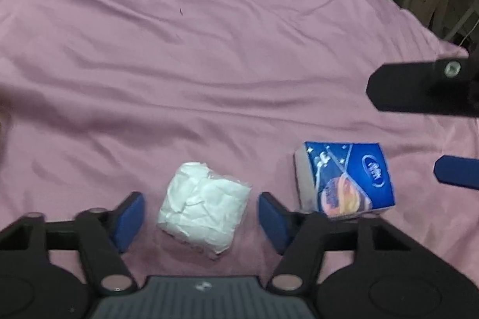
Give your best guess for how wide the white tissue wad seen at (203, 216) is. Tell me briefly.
Something like 39 millimeters.
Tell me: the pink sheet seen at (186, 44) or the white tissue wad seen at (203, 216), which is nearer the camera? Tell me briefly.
The white tissue wad is nearer.
